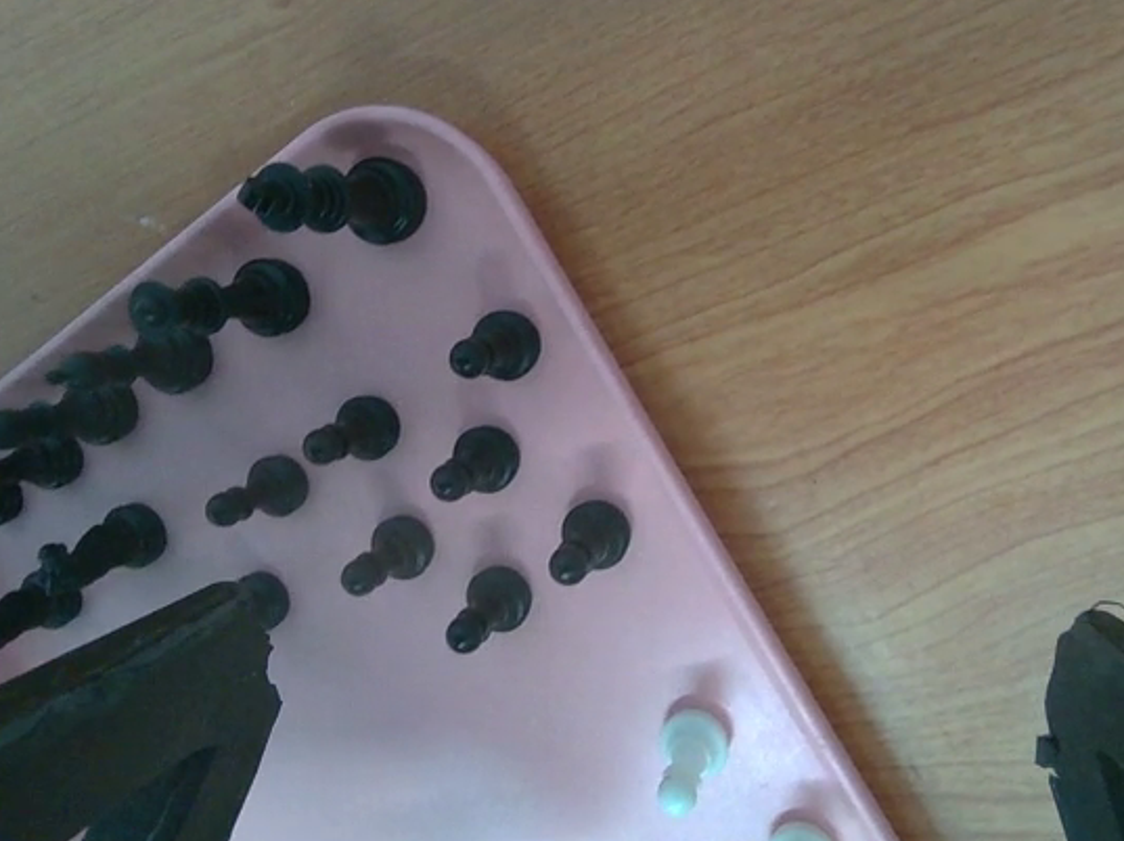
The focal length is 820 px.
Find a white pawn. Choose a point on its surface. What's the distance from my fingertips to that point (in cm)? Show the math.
Where the fingertips would meet: pixel (665, 646), depth ≈ 9.5 cm
White pawn: pixel (693, 739), depth ≈ 18.5 cm
Forward = object depth − fingertip depth = 18.5 − 9.5 = 9.0 cm
Right of the fingertips ≈ 0.7 cm
Down from the fingertips ≈ 5.3 cm
Straight-line distance = √(forward² + right² + down²) = √(9.0² + 0.7² + 5.3²) = 10.5 cm
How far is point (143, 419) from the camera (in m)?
0.22
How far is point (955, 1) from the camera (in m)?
0.15
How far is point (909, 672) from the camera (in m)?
0.18
